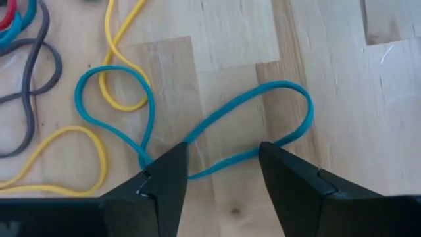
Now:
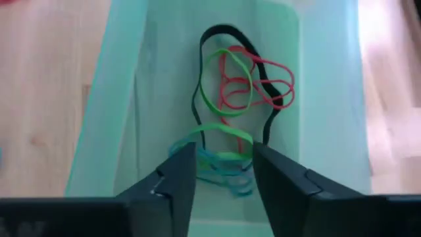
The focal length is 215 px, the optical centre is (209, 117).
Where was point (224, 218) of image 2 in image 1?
out of view
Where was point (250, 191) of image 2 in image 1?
out of view
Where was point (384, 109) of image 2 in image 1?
out of view
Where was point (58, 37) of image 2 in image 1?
out of view
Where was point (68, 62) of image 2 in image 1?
out of view
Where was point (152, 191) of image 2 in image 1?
on the gripper
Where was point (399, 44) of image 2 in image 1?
out of view
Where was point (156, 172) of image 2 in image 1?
on the gripper
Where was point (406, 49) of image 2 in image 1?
out of view
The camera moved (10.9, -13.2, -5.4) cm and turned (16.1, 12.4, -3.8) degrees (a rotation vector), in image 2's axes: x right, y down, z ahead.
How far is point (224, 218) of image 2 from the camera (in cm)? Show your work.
Match in image 1: out of view, so can't triangulate
Depth by eye ≈ 18.1 cm
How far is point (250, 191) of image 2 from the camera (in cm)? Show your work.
Match in image 1: out of view, so can't triangulate
Depth by eye ≈ 19.0 cm
